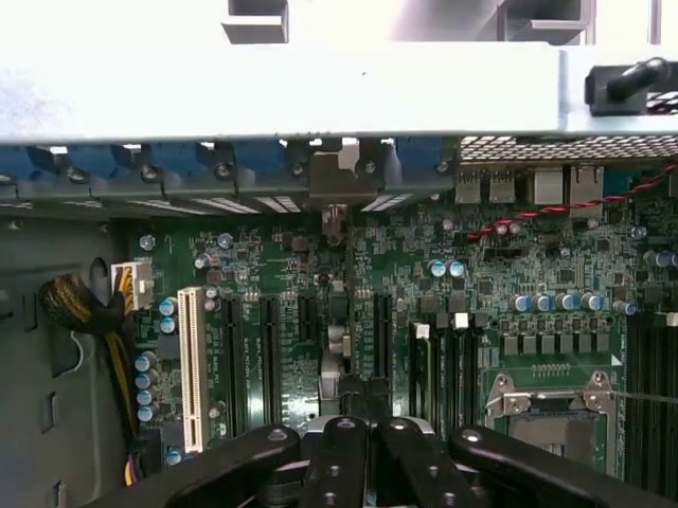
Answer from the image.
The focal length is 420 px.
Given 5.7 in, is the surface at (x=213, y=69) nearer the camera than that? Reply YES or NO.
YES.
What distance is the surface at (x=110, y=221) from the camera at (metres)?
0.215 m.
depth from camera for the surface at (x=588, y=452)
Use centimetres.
23.7 cm.
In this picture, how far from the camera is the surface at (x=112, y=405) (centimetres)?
21.7 cm.
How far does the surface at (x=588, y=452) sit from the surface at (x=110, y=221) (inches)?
11.6 in.
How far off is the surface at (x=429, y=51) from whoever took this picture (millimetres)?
76 mm.
